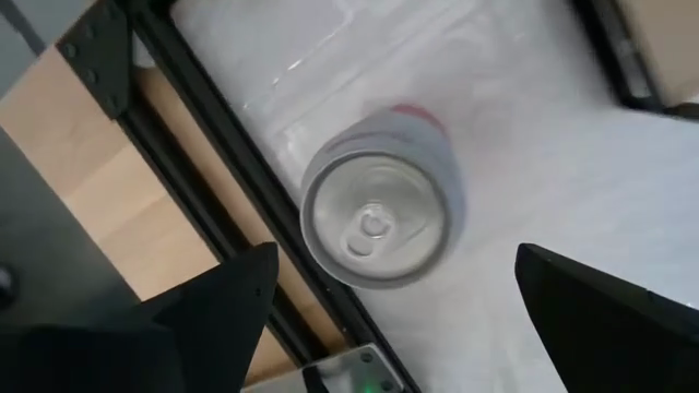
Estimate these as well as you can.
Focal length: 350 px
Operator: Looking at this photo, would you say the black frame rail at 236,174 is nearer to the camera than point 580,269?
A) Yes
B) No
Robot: B
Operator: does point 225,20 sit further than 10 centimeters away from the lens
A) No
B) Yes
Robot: B
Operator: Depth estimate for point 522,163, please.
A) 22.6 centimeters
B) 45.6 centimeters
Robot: A
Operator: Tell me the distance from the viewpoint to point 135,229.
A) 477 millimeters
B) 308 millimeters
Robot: B
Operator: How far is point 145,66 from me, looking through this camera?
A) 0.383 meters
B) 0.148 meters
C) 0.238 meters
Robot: C
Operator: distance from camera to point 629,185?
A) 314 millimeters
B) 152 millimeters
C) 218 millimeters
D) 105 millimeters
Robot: C
